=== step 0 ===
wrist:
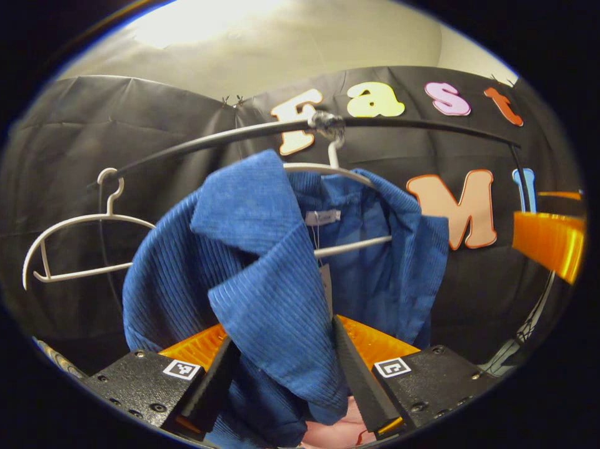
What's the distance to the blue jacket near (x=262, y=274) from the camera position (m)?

Approximately 0.103 metres.

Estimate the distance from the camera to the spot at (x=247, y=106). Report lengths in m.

It's 0.958 metres away.

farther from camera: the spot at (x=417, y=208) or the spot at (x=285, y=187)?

The farther one is the spot at (x=417, y=208).

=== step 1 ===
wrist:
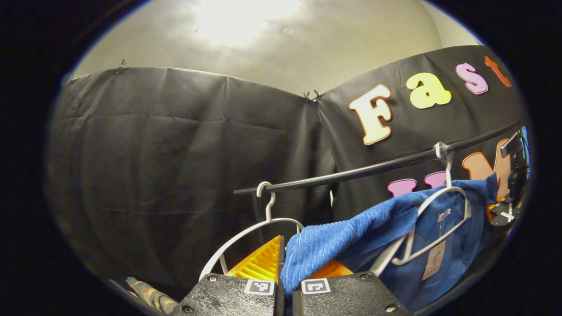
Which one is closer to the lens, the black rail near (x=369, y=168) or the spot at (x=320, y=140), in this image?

The black rail near (x=369, y=168) is closer to the camera.

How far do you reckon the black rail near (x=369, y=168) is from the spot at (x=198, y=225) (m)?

My estimate is 0.500 metres.

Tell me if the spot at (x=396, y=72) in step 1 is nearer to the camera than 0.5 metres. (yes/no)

No

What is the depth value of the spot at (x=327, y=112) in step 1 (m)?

I'd estimate 1.064 metres.

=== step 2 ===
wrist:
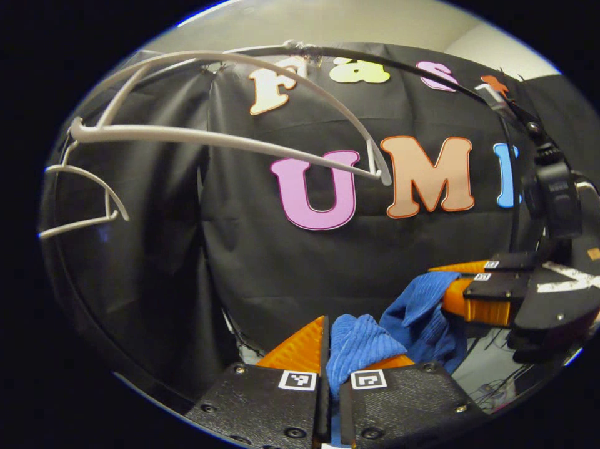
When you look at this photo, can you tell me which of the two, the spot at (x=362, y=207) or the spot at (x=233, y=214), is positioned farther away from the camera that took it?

That's the spot at (x=233, y=214).

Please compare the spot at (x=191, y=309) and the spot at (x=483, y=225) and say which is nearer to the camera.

The nearer one is the spot at (x=483, y=225).

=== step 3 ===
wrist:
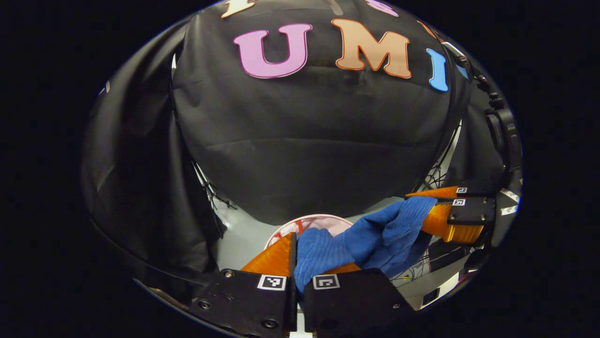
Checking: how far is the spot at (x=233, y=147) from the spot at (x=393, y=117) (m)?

Straight line: 0.689 metres.

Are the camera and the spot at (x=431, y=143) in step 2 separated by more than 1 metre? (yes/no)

No

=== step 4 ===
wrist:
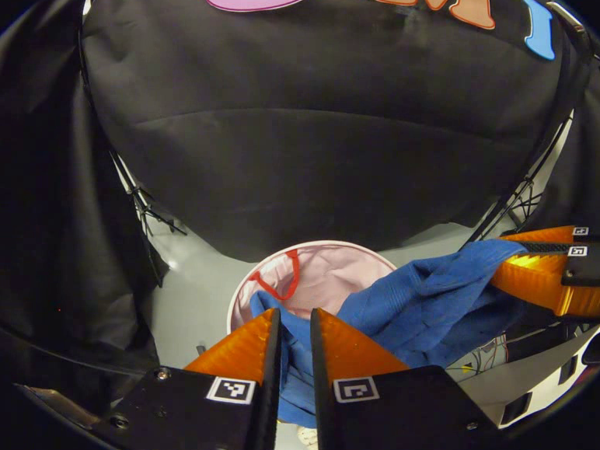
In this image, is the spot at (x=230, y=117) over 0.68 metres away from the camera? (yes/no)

No

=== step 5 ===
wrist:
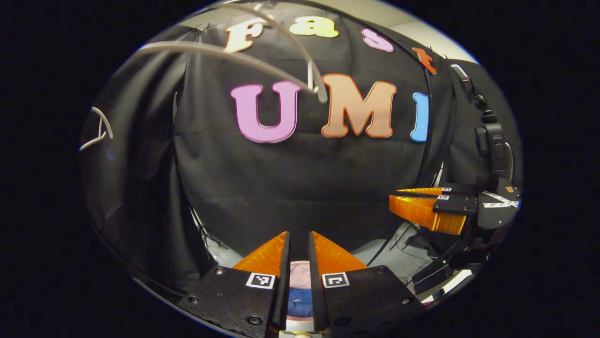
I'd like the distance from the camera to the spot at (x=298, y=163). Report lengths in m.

About 0.609 metres from the camera.

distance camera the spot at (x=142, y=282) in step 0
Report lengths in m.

Depth: 0.089 metres.

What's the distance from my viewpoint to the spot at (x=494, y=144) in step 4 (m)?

I'd say 0.476 metres.

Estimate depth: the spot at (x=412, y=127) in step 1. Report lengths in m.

0.569 metres.

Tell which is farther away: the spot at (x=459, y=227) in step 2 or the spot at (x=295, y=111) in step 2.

The spot at (x=295, y=111) in step 2, by depth.

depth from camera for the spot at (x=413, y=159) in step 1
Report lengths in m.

It's 0.202 metres away.

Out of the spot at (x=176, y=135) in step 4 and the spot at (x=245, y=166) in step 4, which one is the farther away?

The spot at (x=245, y=166) in step 4 is more distant.

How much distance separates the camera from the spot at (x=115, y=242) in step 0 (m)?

Close to 0.382 metres.

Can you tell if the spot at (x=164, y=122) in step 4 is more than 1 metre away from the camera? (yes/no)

No

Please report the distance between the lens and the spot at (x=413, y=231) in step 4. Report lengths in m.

0.726 metres or so.

